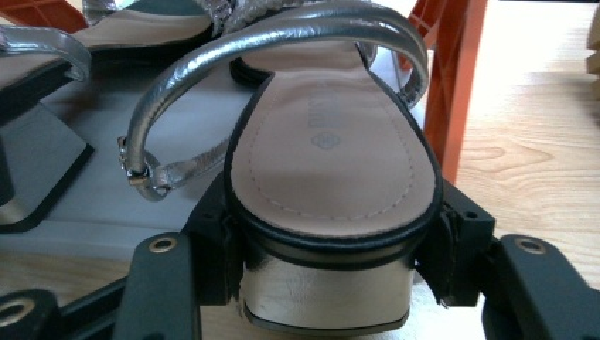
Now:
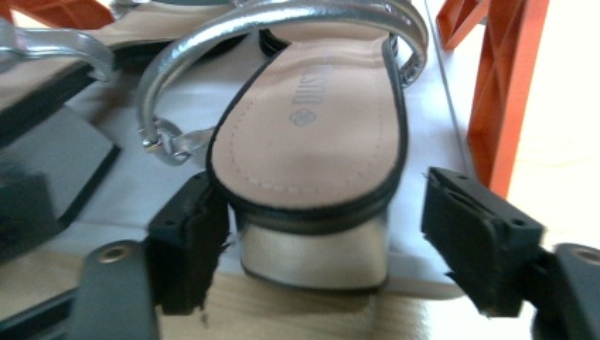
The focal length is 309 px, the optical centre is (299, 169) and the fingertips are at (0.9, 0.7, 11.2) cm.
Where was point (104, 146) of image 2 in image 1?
[77, 145]
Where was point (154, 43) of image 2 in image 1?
[131, 48]
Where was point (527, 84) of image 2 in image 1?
[467, 100]
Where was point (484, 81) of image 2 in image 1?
[434, 96]
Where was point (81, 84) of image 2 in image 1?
[57, 82]
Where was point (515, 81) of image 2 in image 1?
[458, 97]
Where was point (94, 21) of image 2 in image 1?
[66, 25]
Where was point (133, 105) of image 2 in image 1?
[106, 108]
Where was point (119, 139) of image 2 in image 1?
[92, 140]
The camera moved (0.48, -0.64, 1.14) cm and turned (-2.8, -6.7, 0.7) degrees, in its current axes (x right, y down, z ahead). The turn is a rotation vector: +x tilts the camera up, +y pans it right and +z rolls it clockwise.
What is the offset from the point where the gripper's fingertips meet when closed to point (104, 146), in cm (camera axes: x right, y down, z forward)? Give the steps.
Match in image 1: (77, 145)
Lens distortion: small
Corrected for the turn = (77, 145) rotated by (2.8, 6.7, -0.7) degrees = (127, 134)
Disparity in x = 127 - 104 = 23 px
Pixels from centre = 127 - 299 = -172 px
Depth = (focal length * move right - pixels from centre * move ahead) / disparity = (309 * 0.48 - (-172) * 1.14) / 23 = (148.32 - (-196.08)) / 23 = 344.4 / 23 = 15.0 cm
Right of the camera = (x - centre x) * depth / focal length = (104 - 299) * 15.0 / 309 = -9.5 cm
Down from the camera = (y - centre y) * depth / focal length = (146 - 169) * 15.0 / 309 = -1.1 cm
Offset = (right, down, depth) - fingertips = (-9.5, -1.1, 15.0) - (0.9, 0.7, 11.2) = (-10.4, -1.8, 3.8) cm
Is that point where the fingertips would close? no
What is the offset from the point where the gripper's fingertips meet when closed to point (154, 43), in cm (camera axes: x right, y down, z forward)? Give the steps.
Match in image 1: (131, 48)
Lens distortion: small
Corrected for the turn = (131, 48) rotated by (2.8, 6.7, -0.7) degrees = (171, 39)
Disparity in x = 171 - 154 = 17 px
Pixels from centre = 171 - 299 = -128 px
Depth = (focal length * move right - pixels from centre * move ahead) / disparity = (309 * 0.48 - (-128) * 1.14) / 17 = (148.32 - (-145.92)) / 17 = 294.24 / 17 = 17.3 cm
Right of the camera = (x - centre x) * depth / focal length = (154 - 299) * 17.3 / 309 = -8.1 cm
Down from the camera = (y - centre y) * depth / focal length = (43 - 169) * 17.3 / 309 = -7.1 cm
Offset = (right, down, depth) - fingertips = (-8.1, -7.1, 17.3) - (0.9, 0.7, 11.2) = (-9.0, -7.8, 6.1) cm
Is that point where the fingertips would close? no
